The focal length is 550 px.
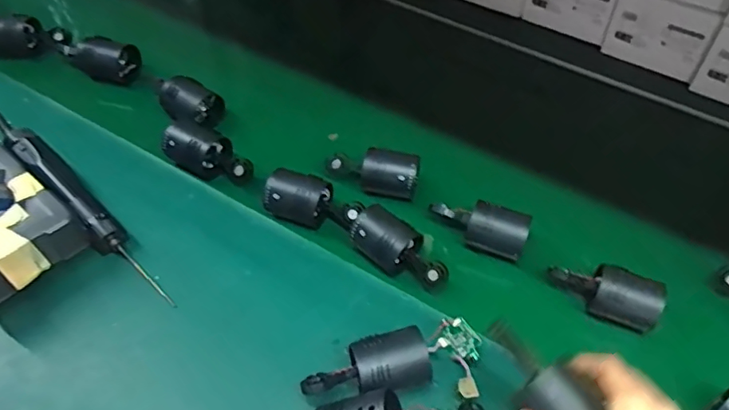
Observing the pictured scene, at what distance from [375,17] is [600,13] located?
42.0cm

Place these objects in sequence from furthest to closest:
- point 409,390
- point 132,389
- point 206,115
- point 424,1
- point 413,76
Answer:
point 413,76 > point 424,1 > point 206,115 > point 132,389 > point 409,390

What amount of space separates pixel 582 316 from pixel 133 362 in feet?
1.65

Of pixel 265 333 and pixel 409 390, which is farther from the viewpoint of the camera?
pixel 265 333

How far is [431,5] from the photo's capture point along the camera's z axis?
1.01 m

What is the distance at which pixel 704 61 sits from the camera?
79.3 cm

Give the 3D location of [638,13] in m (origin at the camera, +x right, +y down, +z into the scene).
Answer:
(0.427, -0.297, 0.819)

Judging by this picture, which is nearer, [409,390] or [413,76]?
[409,390]

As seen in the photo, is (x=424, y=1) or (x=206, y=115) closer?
(x=206, y=115)

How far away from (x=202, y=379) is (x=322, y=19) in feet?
2.61

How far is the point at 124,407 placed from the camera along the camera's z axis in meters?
0.56

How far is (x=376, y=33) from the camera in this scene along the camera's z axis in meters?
1.08

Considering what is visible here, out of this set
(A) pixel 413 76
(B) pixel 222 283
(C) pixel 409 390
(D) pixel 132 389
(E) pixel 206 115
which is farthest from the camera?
(A) pixel 413 76

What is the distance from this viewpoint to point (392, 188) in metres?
0.67

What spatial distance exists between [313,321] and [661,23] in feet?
2.24

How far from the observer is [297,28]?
119.3 centimetres

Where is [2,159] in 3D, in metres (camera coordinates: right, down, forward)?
(-0.406, -0.052, 0.647)

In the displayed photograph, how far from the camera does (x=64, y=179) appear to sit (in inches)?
26.48

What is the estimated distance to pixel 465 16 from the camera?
0.99 metres

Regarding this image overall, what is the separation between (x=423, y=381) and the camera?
19.99 inches

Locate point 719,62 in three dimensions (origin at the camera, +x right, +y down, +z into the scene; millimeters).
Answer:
(532, -213, 780)

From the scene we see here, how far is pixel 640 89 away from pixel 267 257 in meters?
0.69

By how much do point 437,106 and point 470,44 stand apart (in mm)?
151
